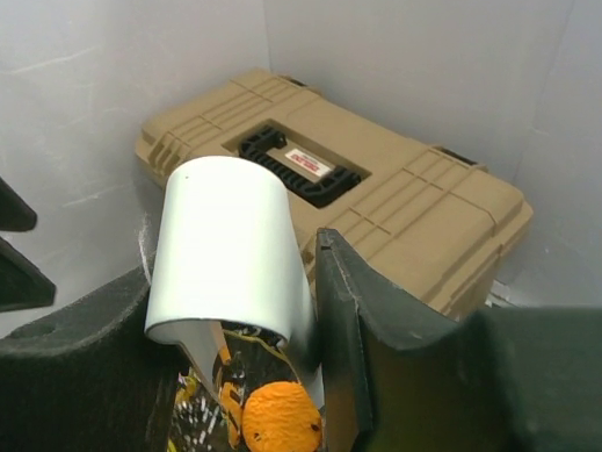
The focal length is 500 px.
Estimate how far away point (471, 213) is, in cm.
48.0
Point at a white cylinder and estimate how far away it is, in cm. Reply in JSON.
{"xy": [230, 277], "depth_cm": 10.0}
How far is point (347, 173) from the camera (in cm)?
53.5
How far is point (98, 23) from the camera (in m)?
0.588
